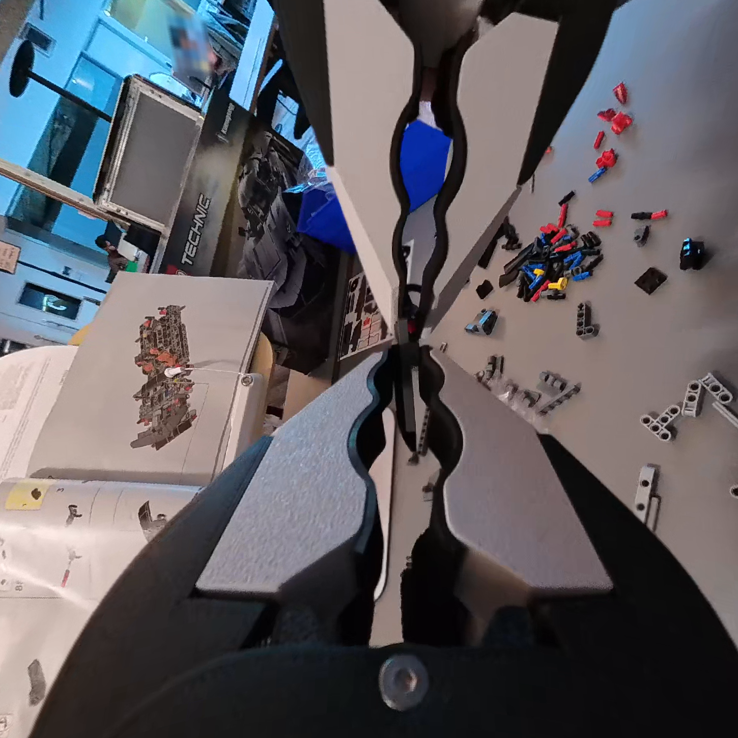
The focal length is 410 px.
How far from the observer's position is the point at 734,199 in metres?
0.273

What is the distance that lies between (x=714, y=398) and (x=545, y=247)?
0.676 ft

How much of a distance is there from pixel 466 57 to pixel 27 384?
0.557m

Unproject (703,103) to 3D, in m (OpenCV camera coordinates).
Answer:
(0.267, -0.209, 0.314)

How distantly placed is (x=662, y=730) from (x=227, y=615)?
0.057 metres

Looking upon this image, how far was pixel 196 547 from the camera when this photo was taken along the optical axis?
7.1cm

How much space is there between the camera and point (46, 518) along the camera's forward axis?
15.03 inches

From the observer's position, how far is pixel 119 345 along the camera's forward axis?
0.480 m

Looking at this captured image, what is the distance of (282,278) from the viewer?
2.236ft

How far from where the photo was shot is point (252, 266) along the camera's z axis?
65.2 cm

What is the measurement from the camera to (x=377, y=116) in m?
0.128

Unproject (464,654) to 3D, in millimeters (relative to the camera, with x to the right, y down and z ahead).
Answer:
(12, 36, 48)

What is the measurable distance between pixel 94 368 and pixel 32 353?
10.2 centimetres

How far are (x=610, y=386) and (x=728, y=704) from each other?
0.972ft

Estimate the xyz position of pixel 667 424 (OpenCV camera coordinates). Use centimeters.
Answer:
(20.2, 3.8, 25.4)

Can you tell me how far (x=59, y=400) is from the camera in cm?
45.7

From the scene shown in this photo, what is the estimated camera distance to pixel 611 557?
0.062m
